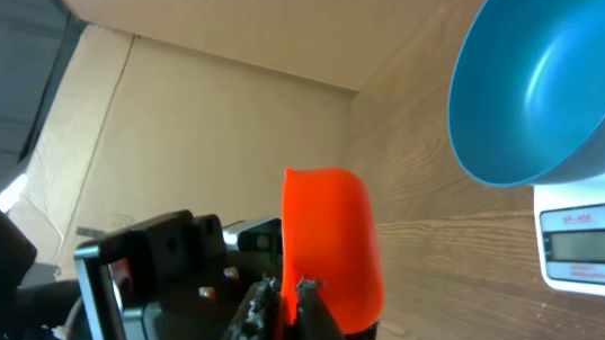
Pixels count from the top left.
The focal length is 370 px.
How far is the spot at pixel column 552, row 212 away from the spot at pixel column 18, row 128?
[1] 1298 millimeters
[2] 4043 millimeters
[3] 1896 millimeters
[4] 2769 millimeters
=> 4
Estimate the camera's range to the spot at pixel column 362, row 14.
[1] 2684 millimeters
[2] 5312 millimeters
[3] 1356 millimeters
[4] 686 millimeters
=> 4
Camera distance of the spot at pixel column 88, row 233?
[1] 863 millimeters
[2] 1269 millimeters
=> 1
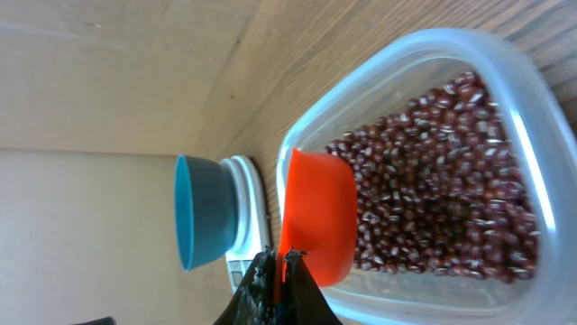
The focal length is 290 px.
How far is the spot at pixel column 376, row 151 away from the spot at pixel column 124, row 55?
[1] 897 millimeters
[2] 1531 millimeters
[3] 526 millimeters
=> 3
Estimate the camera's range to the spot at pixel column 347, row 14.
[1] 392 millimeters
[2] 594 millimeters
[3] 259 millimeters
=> 3
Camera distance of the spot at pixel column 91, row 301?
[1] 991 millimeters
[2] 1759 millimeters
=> 1
